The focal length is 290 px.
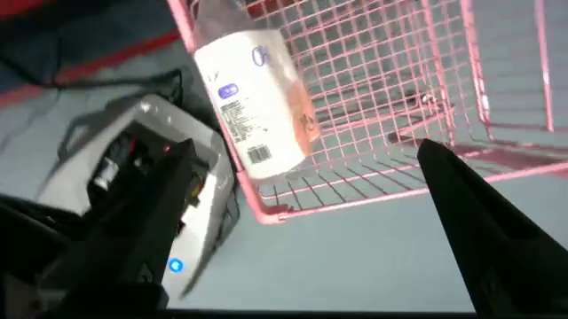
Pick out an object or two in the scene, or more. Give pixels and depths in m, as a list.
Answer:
- white pack (253, 105): 0.322 m

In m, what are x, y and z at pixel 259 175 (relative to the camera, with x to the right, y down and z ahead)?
(-0.026, 0.020, 0.338)

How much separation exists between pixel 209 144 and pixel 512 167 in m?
0.704

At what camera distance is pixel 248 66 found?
0.315 m

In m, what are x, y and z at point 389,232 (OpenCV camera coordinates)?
(0.396, 0.274, 1.076)

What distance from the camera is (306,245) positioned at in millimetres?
1080

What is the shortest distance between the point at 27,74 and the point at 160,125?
535mm

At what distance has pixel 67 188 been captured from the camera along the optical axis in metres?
0.912

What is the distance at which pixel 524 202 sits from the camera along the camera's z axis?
43.78 inches

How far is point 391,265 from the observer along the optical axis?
3.714 feet

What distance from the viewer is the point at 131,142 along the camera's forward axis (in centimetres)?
87.9

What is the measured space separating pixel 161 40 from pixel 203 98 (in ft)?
0.742

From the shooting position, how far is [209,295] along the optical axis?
3.752 feet

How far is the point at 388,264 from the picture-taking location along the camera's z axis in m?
1.129

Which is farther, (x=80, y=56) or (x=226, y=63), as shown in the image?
(x=80, y=56)

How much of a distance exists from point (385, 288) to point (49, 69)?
146.9cm

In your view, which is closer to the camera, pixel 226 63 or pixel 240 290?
pixel 226 63
